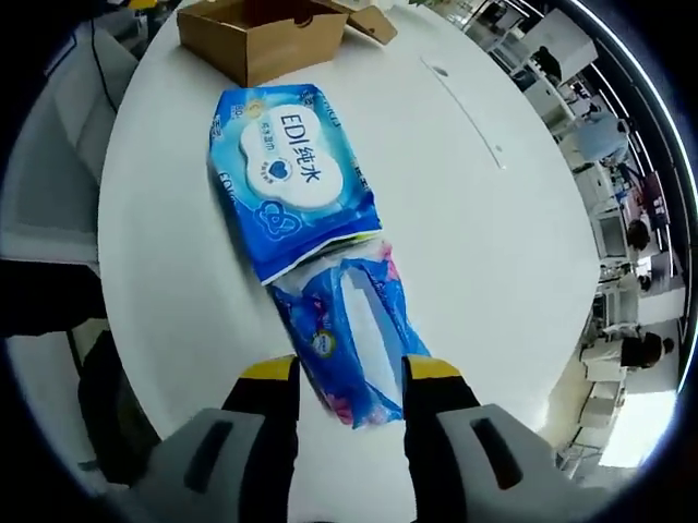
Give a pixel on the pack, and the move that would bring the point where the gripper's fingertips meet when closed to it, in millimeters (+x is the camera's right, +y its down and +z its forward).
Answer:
(292,174), offset (-54, -118, 34)

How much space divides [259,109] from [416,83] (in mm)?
286

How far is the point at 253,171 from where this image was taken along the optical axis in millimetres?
154

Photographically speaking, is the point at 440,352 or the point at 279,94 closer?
the point at 279,94

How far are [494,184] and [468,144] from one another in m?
0.075

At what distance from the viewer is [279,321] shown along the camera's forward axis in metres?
0.176

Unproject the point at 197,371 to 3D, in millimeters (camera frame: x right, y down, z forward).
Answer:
(-129, 96, 146)

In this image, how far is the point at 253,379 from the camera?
0.260 feet

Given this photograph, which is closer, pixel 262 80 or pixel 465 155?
pixel 262 80

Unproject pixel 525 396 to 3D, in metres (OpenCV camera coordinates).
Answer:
(0.282, 0.223, 0.238)

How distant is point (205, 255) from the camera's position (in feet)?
0.551

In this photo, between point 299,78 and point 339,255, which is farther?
point 299,78

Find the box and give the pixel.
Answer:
[262, 33]

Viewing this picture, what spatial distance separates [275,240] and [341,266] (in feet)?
0.157

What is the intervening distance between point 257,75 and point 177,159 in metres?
0.139

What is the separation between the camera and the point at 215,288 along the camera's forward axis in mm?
166

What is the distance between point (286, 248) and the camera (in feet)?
0.487

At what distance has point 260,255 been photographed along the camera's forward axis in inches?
5.57

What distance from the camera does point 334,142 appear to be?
18.0 centimetres
